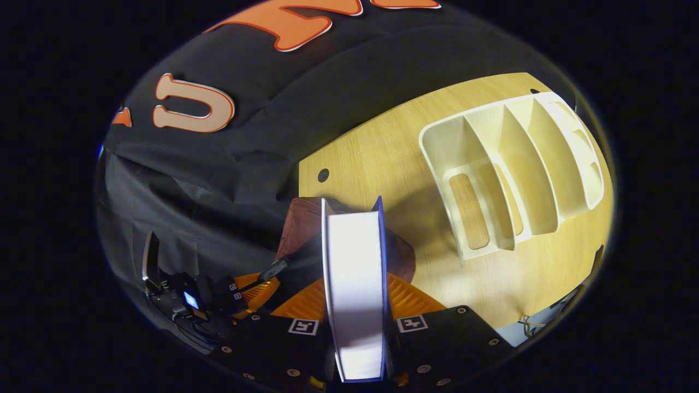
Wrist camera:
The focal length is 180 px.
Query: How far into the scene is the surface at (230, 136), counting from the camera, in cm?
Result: ~42.4cm
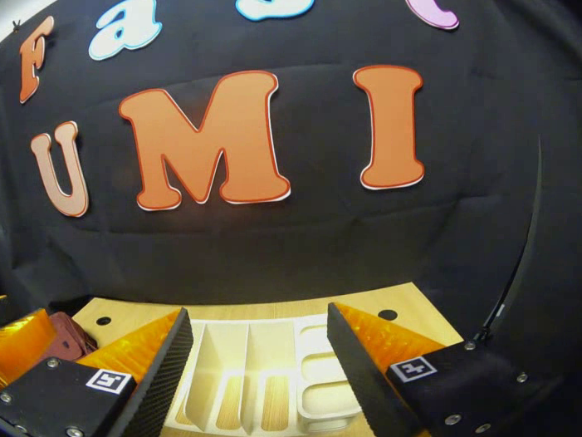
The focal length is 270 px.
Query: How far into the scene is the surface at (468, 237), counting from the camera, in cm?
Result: ~79.9cm
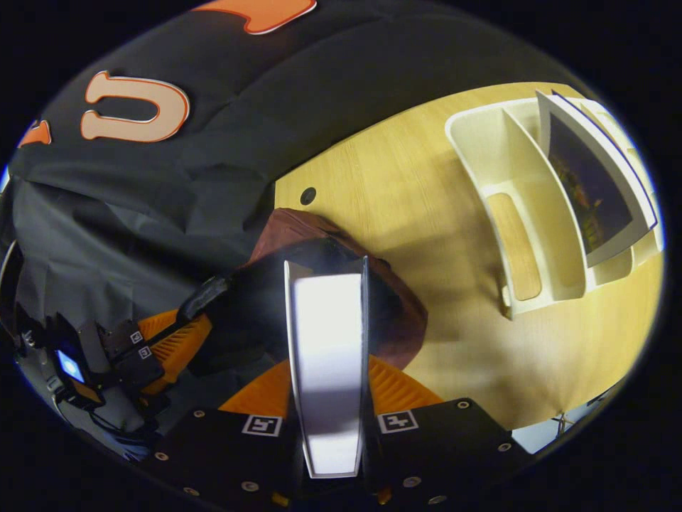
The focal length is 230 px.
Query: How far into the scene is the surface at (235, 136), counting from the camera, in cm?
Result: ~38.9cm
